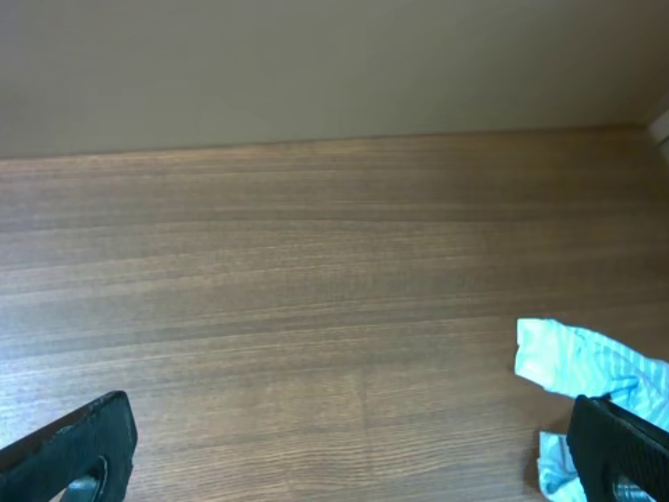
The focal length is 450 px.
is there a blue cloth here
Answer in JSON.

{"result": true}

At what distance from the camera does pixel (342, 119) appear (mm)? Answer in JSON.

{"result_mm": 536}

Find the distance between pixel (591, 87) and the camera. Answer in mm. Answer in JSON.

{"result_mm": 539}

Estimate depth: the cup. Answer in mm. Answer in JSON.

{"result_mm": null}

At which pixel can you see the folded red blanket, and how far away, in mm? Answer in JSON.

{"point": null, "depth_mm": null}

